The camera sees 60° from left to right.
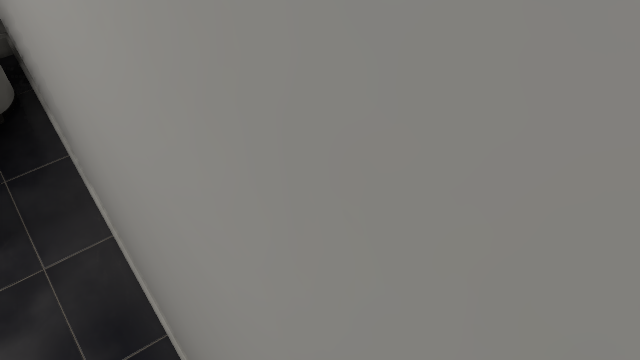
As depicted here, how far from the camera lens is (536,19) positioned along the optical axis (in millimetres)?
80

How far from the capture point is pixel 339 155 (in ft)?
0.507

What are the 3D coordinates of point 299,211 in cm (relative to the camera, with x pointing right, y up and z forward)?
(-0.8, -1.2, 20.4)

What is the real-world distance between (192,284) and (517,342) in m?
0.527

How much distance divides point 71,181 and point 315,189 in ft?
6.383

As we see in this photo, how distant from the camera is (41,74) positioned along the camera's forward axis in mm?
1384

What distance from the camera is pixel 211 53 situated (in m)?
0.209

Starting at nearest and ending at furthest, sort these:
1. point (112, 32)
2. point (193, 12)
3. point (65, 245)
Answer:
point (193, 12) < point (112, 32) < point (65, 245)

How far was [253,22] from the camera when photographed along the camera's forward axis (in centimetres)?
16.4

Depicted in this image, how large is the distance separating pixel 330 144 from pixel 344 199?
19mm

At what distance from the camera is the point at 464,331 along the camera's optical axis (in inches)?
5.47

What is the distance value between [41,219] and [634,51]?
2.006m

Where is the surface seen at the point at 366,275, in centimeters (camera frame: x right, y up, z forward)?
(1.5, -3.1, 17.7)

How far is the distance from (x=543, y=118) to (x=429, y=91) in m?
0.026

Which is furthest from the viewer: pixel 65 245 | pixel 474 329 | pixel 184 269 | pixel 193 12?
pixel 65 245

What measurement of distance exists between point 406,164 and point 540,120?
0.043 metres

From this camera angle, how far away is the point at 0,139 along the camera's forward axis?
201.9 cm

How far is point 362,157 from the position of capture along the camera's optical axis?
0.144 meters

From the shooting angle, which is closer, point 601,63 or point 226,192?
point 601,63

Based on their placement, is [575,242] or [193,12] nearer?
[575,242]

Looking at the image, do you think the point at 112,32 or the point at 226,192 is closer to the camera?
the point at 226,192

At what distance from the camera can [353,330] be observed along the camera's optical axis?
21.2 centimetres

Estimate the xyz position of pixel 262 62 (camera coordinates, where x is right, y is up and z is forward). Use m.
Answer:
(-0.018, 0.037, 0.172)
